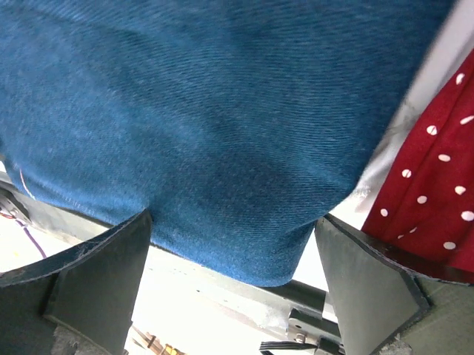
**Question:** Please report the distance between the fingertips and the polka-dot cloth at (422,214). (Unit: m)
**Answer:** Approx. 0.083 meters.

